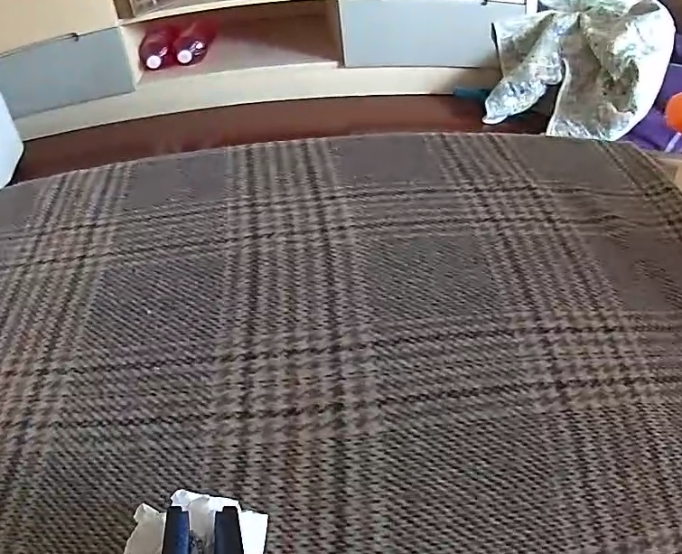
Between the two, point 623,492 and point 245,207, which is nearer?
point 623,492

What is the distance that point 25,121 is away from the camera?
1252 mm

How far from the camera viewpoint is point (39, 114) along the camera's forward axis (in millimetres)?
1251

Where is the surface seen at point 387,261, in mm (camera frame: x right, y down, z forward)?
(21, -7, 256)

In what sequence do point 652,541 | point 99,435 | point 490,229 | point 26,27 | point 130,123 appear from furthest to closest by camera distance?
point 130,123 > point 26,27 > point 490,229 > point 99,435 > point 652,541

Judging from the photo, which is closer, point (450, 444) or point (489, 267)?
point (450, 444)

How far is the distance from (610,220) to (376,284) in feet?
0.490

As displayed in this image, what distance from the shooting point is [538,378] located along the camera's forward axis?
207mm

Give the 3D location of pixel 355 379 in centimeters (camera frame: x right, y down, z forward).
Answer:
(0.6, 3.7, 20.5)

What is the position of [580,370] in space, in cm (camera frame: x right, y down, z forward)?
(9.9, 3.2, 21.0)

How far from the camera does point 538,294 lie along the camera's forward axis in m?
0.241

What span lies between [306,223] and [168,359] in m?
0.102

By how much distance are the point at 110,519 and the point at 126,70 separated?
1.304 meters

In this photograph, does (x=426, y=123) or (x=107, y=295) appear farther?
(x=426, y=123)

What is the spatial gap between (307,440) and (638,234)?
219 millimetres

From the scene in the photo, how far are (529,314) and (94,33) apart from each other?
1.272 metres

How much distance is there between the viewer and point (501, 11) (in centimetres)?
120.6

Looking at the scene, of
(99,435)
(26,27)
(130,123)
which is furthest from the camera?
(130,123)

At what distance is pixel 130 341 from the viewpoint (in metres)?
0.220

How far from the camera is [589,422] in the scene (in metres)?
0.191

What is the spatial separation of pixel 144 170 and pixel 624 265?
279 mm

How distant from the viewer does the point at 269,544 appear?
0.512ft

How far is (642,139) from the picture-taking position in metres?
1.147
